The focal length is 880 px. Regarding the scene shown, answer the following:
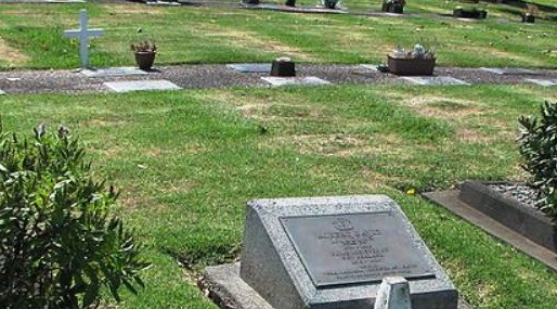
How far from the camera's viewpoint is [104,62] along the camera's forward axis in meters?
15.8

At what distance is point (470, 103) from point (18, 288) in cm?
966

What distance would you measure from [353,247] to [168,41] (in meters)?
13.0

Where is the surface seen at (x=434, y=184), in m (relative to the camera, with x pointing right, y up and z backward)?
(1.61, -0.32, -9.05)

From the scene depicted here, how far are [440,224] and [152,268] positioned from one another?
2.64m

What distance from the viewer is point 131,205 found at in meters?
7.89

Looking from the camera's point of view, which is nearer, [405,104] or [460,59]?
[405,104]

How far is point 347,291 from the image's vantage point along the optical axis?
5.75 meters

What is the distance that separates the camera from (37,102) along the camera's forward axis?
12.0m

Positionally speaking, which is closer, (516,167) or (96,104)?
(516,167)

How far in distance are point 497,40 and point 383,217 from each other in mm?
16710

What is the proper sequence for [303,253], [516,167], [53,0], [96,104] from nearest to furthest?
1. [303,253]
2. [516,167]
3. [96,104]
4. [53,0]

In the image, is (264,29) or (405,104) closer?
(405,104)

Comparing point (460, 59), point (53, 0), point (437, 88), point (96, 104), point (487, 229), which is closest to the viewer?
point (487, 229)

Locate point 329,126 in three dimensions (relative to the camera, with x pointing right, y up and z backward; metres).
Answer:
(0.66, 0.36, -11.29)

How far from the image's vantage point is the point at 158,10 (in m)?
24.3

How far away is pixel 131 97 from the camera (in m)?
12.6

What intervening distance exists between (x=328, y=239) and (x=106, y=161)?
370 cm

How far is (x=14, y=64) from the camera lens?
50.6 ft

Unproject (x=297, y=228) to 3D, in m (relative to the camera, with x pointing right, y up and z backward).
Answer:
(0.13, -0.51, -6.15)

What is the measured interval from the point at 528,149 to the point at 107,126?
5.15 m

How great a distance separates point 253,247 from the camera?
626cm

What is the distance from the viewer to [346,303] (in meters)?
5.66
